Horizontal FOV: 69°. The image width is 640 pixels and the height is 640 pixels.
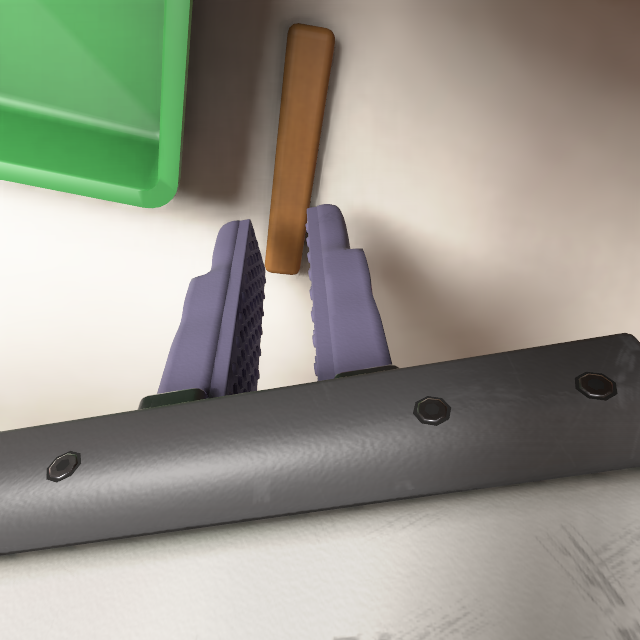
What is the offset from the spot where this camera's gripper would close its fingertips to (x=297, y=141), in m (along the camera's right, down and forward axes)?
(0.004, -0.032, 0.001)

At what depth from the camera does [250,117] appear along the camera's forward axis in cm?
15.2

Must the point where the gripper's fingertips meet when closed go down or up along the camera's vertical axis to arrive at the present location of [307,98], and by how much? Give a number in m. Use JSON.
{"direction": "up", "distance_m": 0.042}

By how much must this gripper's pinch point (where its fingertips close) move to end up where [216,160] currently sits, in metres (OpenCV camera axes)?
(-0.024, -0.029, 0.010)

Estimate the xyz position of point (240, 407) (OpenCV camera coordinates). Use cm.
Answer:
(-1.1, 1.3, 6.7)

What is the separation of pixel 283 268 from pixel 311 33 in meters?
0.079

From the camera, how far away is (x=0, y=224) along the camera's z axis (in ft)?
0.558

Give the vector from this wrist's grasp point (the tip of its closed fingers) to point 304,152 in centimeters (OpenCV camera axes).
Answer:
(0.6, -3.0, 0.3)

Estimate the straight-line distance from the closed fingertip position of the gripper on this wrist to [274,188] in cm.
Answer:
2.4

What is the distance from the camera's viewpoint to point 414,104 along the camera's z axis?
15.2cm

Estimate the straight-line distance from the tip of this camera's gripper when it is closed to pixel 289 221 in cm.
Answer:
2.1

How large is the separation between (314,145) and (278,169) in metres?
0.014

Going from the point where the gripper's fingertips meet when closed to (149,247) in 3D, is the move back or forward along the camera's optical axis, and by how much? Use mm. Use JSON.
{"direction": "forward", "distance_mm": 29}

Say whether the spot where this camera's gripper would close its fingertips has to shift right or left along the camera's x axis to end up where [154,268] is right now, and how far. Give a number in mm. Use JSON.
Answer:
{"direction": "left", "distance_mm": 55}

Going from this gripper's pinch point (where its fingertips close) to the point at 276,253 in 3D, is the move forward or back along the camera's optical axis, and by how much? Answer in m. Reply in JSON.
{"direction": "forward", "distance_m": 0.027}

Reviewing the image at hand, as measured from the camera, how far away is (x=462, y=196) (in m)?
0.173

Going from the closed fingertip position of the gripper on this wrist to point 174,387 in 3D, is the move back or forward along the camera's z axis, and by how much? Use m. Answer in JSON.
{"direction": "back", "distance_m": 0.060}

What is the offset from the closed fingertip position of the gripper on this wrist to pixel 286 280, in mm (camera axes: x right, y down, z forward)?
(-3, 9, 42)

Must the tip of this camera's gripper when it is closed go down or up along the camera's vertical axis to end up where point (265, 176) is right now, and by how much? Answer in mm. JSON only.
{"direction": "up", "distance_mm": 25}
